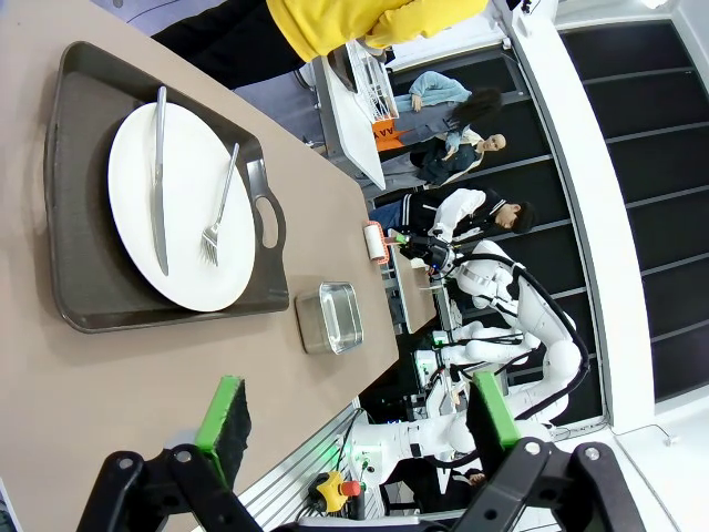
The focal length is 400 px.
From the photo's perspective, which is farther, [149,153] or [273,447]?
[273,447]

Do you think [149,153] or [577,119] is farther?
[577,119]

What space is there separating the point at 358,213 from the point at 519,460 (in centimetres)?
113.5

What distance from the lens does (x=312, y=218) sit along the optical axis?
2.795 feet

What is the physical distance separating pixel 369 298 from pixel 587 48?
484.3cm

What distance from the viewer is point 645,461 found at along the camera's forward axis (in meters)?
2.896

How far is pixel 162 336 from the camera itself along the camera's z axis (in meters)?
0.381

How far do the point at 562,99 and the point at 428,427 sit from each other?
4.412 meters

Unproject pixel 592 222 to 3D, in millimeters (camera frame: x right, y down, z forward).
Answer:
(2685, -560, 3959)

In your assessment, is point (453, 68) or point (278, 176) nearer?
point (278, 176)

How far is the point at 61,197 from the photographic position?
0.285 metres

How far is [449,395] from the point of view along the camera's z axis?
2712 mm

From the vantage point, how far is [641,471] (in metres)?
2.763

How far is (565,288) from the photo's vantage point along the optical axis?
4382 mm

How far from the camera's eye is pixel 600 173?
389.8 cm

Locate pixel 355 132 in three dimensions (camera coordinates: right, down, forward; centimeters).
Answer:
(0.6, -53.4, 148.0)

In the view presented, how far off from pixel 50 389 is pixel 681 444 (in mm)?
4734

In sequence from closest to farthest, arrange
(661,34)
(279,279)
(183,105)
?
(183,105) < (279,279) < (661,34)

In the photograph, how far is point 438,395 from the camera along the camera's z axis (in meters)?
2.417

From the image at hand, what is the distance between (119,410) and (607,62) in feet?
18.015

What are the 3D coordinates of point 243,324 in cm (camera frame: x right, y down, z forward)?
(-14.8, 7.0, 52.5)

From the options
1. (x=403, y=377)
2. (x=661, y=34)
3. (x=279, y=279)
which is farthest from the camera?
(x=661, y=34)

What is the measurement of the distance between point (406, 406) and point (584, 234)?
10.738ft
